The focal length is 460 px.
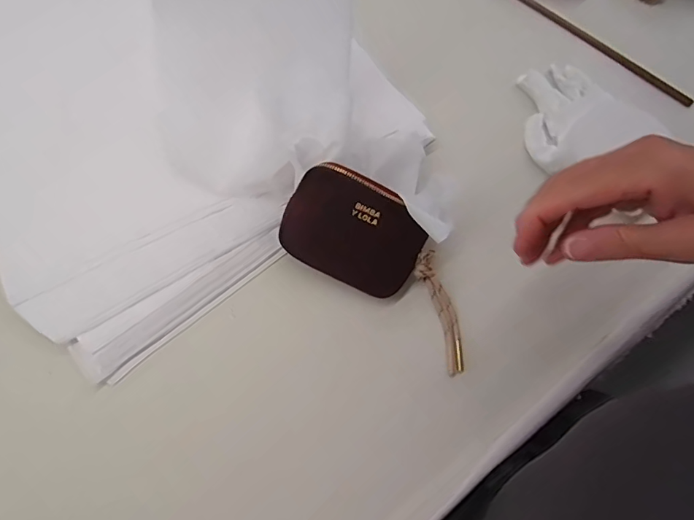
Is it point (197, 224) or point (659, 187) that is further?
point (197, 224)

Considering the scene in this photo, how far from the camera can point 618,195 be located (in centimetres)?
25.1

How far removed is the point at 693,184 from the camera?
23.6 cm

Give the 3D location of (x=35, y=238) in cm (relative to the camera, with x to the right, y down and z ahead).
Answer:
(-26.2, -1.8, 38.5)

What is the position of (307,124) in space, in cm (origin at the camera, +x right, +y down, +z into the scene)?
(-2.9, -10.1, 34.3)

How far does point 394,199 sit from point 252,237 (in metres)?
0.126

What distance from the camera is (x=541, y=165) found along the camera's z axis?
0.436 m

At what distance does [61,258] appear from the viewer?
0.380 metres

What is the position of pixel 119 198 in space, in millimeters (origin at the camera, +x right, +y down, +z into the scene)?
(-197, -53, 398)

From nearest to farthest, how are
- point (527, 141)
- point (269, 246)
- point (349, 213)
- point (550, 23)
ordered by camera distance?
point (349, 213) → point (269, 246) → point (527, 141) → point (550, 23)

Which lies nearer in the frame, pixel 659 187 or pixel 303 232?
pixel 659 187

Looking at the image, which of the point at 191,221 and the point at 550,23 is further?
the point at 550,23

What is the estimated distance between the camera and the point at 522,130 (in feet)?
1.513

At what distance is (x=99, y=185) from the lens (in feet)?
1.313

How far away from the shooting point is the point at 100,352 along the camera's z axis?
0.355 m

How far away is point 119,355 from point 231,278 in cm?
10.4

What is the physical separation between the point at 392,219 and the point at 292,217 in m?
0.078

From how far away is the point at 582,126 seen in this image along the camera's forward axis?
444 millimetres

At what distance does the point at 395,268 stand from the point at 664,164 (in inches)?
7.58

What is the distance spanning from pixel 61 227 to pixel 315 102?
9.54 inches

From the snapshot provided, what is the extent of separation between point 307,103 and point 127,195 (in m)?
0.183

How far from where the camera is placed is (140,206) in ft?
1.302

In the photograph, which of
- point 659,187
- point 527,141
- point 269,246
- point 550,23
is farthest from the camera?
point 550,23
